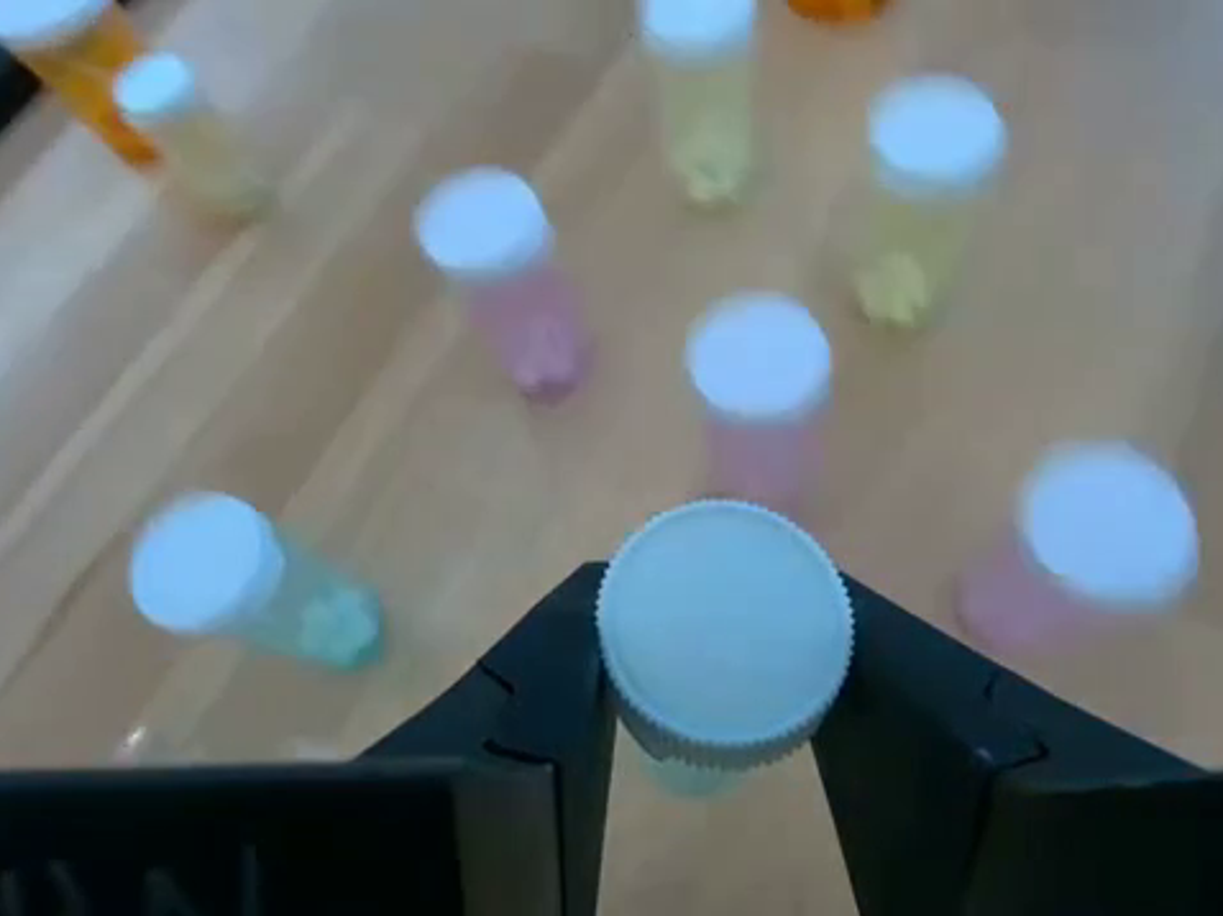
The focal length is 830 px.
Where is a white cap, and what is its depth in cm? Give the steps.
Pixel: (722, 635)
Opposite edges: (695, 502), (760, 762)
Apparent size = sqrt((760 - 695)^2 + (762 - 502)^2) = 268 px
True size: about 2.8 cm
Distance = focal length * true size / apparent size = 830 * 2.8 / 268 = 8.7 cm
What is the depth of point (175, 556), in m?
0.157
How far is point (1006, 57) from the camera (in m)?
0.253
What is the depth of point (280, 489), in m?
0.281
